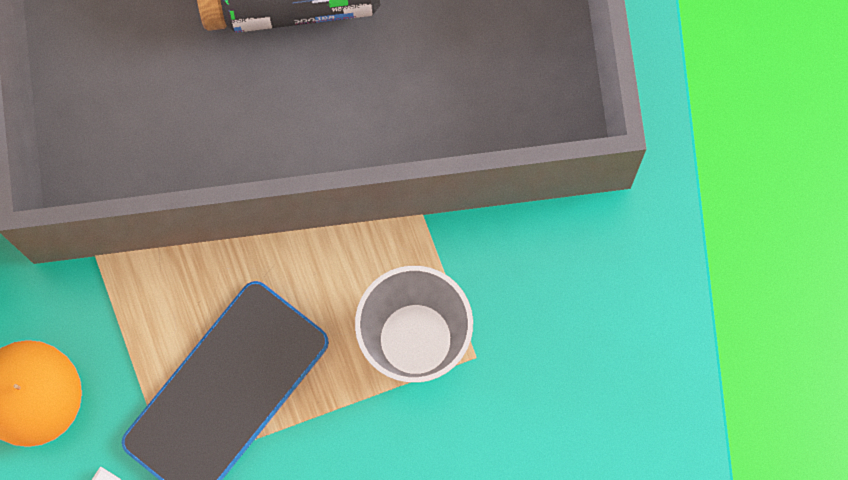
d(the cup at pixel <414, 324>, the point at <553, 446>) (feet):
0.4
3D dist the phone at pixel <226, 388> to the point at <163, 71> (feet):
0.7
estimated 3D distance, the point at <180, 174> to the point at <802, 43> (feet):
3.6
the phone at pixel <226, 388> z-depth (feet):
4.7
the cup at pixel <414, 324> z-depth (feet):
4.8
